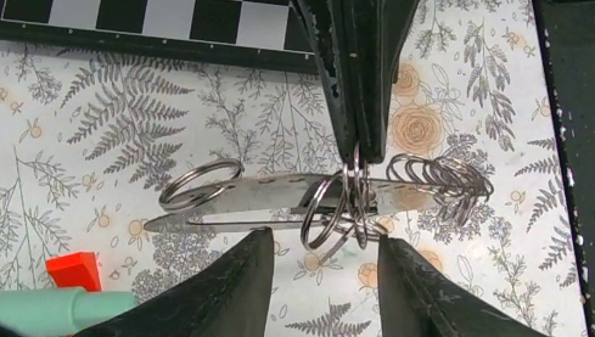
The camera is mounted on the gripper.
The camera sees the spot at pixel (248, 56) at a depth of 39.6 centimeters.
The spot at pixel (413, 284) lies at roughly 10.2 centimeters from the camera.
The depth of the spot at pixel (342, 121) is 13.6 centimeters.
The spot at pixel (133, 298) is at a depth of 36.1 centimeters.
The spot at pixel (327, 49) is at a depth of 13.0 centimeters.
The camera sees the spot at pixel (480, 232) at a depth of 38.3 centimeters.
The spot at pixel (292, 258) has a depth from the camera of 38.5 centimeters.
